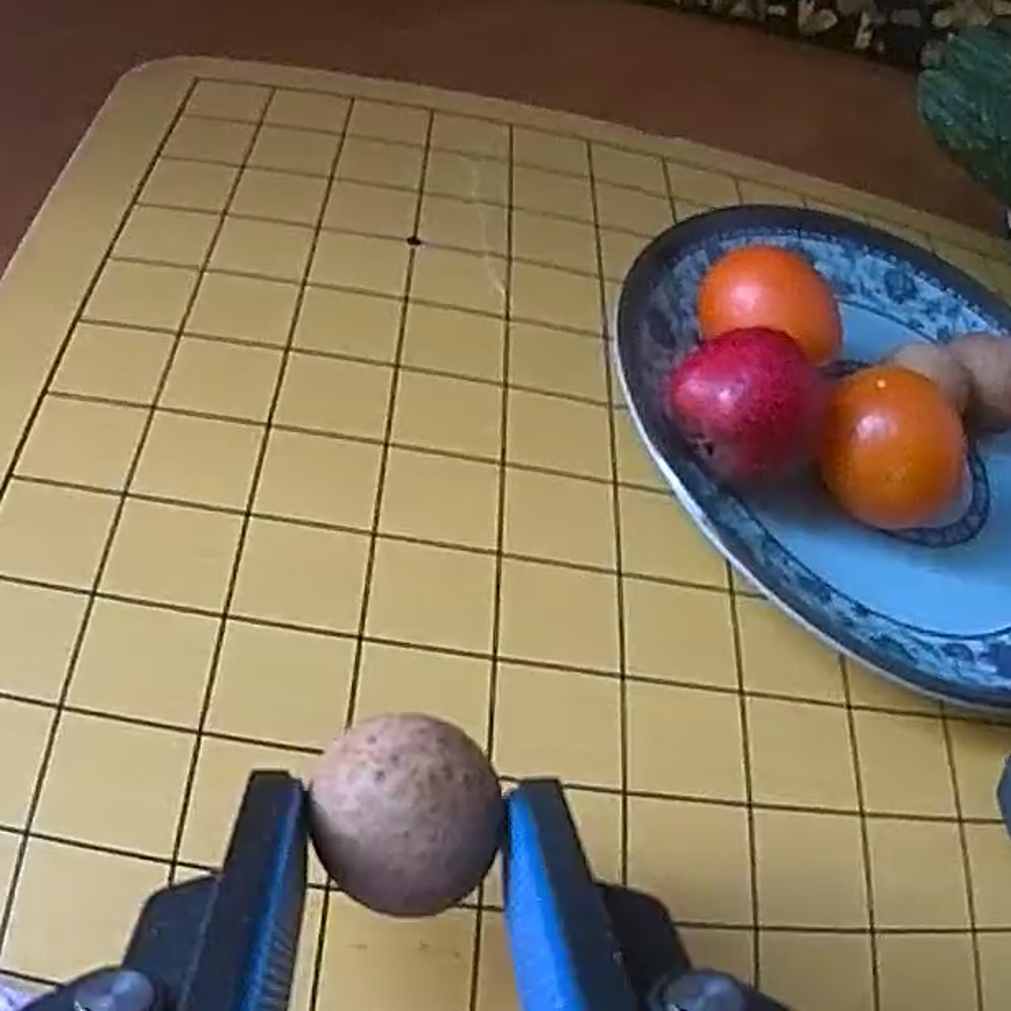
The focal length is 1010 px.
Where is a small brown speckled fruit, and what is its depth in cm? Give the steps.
Position in the image: (403, 799)
Endpoints: (405, 714), (405, 916)
Apparent size = 916 − 714 = 202 px
Actual size ≈ 2.4 cm
Distance = focal length × actual size / apparent size = 1010 × 2.4 / 202 = 12.0 cm
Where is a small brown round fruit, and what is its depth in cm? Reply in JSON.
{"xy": [997, 362], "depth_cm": 20.7}
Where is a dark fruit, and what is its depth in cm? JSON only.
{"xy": [750, 398], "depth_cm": 17.6}
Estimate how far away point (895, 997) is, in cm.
14.4
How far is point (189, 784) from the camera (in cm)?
15.2
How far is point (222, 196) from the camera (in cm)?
24.0
